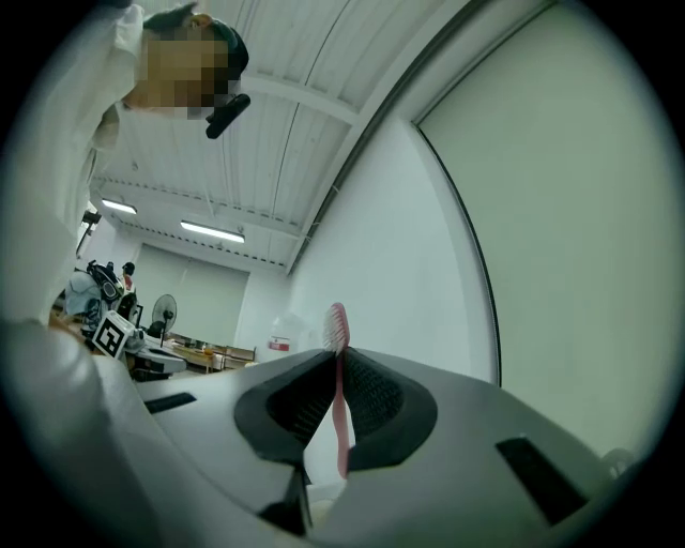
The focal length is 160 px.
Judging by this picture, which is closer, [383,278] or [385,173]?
[383,278]

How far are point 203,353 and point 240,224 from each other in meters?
2.792

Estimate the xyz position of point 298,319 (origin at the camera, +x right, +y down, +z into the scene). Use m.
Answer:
(-0.364, 0.391, 1.286)

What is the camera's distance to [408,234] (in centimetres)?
55.2

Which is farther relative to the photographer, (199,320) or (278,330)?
(199,320)

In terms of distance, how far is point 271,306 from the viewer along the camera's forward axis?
3.690 m

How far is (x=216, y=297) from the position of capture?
331.4cm

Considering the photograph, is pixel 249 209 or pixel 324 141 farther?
pixel 249 209

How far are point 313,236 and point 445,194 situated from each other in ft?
7.123

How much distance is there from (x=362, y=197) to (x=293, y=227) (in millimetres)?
1787

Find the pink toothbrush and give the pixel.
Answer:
[340, 419]

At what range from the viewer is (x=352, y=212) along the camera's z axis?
3.758 feet

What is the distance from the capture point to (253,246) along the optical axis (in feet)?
10.909

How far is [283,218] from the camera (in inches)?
95.51

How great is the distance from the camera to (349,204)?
124.6 centimetres

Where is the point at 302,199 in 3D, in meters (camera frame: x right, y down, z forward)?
(-0.537, -0.984, 2.049)

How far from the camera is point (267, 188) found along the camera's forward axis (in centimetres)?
188.6

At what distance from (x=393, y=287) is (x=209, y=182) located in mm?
2716
